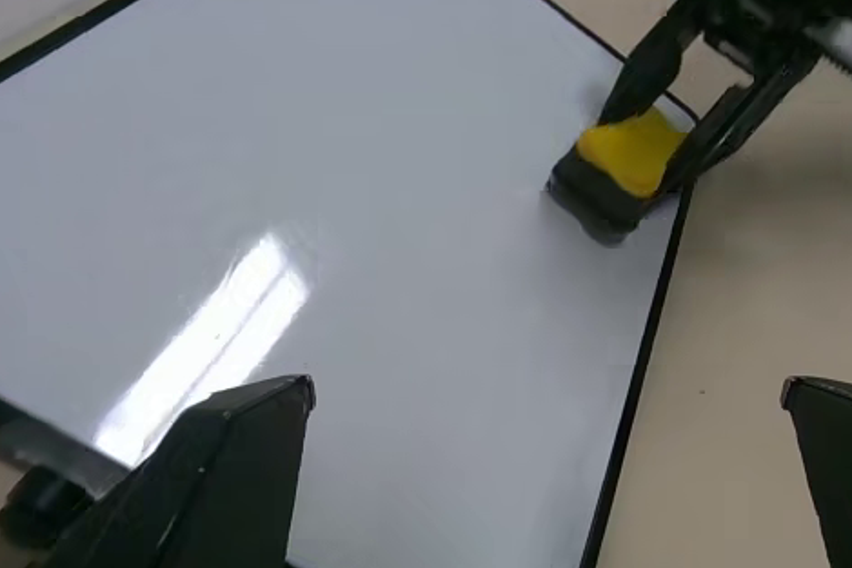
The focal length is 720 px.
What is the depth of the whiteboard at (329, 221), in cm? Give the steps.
True size ≈ 19.4 cm
Opposite edges: (43, 58), (625, 391)
Apparent size = sqrt((625 - 43)^2 + (391 - 58)^2) = 671 px
Depth = focal length * true size / apparent size = 720 * 19.4 / 671 = 20.8 cm
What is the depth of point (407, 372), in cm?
20.0
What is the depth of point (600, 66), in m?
0.354
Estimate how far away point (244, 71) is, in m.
0.219
